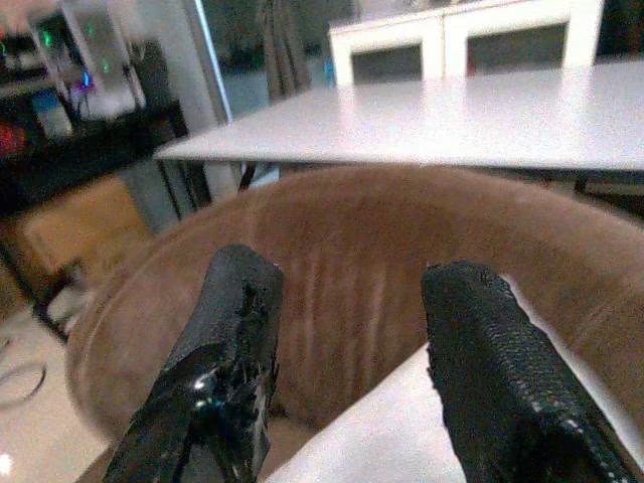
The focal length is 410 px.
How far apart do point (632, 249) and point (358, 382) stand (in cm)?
33.5

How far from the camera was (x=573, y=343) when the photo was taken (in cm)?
35.0

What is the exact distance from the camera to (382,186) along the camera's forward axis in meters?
0.549

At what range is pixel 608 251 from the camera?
374mm

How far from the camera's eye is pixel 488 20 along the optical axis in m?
0.991

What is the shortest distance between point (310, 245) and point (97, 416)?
38.6 centimetres

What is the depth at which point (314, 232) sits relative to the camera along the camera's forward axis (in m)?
0.564

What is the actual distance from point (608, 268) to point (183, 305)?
522 mm

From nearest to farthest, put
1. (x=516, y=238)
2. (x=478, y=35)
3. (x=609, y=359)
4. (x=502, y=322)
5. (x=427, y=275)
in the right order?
(x=502, y=322), (x=427, y=275), (x=609, y=359), (x=516, y=238), (x=478, y=35)

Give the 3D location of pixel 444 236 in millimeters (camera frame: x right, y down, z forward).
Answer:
(142, -1, 465)

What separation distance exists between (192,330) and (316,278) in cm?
48.7

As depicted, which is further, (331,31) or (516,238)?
(331,31)

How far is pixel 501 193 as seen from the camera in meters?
0.475

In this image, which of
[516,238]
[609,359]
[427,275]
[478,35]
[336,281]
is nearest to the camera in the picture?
[427,275]

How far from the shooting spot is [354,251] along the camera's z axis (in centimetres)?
52.9

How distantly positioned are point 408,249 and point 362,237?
0.065 meters

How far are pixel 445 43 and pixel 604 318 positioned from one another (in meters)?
0.937

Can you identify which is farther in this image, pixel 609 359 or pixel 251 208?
pixel 251 208

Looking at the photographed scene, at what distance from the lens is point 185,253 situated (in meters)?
0.621

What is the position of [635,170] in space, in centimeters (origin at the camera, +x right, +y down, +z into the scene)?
(37.8, -8.1, 48.2)

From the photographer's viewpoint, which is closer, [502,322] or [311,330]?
[502,322]

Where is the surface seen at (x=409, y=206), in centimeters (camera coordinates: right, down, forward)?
(11.1, -3.9, 50.8)

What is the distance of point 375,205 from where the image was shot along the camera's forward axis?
534 mm
